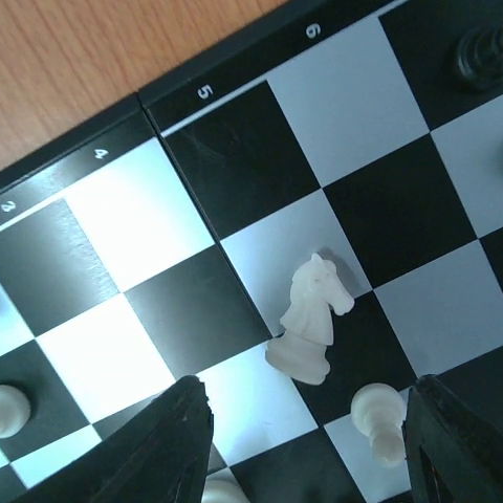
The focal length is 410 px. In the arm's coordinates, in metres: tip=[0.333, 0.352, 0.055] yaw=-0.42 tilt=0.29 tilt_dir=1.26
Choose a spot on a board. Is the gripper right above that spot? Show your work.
Board: at (135, 252)
Where the gripper would land: (308, 379)
Offset right in the image ≈ -0.049 m
Offset up in the image ≈ 0.029 m
Image right, in the arm's axes = (cos(yaw), sin(yaw)) = (cos(-0.42), sin(-0.42)) = (0.913, -0.408)
Image up, in the arm's axes = (-sin(yaw), cos(yaw)) = (0.408, 0.913)
Move = offset right * image right + offset up * image up = -0.049 * (0.913, -0.408) + 0.029 * (0.408, 0.913) = (-0.033, 0.046) m
Goal = tip + move = (0.333, 0.352) + (-0.033, 0.046) = (0.300, 0.398) m
Length of the move = sqrt((-0.033)^2 + 0.046^2) = 0.057 m
Lined up (within 0.02 m)? 0.057 >= 0.02, so no
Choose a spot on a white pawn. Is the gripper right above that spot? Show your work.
White pawn: at (377, 406)
Where the gripper would land: (308, 379)
Offset right in the image ≈ 0.019 m
Offset up in the image ≈ -0.011 m
Image right, in the arm's axes = (cos(yaw), sin(yaw)) = (cos(-0.42), sin(-0.42)) = (0.913, -0.408)
Image up, in the arm's axes = (-sin(yaw), cos(yaw)) = (0.408, 0.913)
Move = offset right * image right + offset up * image up = 0.019 * (0.913, -0.408) + (-0.011) * (0.408, 0.913) = (0.013, -0.018) m
Goal = tip + move = (0.333, 0.352) + (0.013, -0.018) = (0.346, 0.334) m
Length of the move = sqrt(0.013^2 + (-0.018)^2) = 0.022 m
Lined up (within 0.02 m)? 0.022 >= 0.02, so no
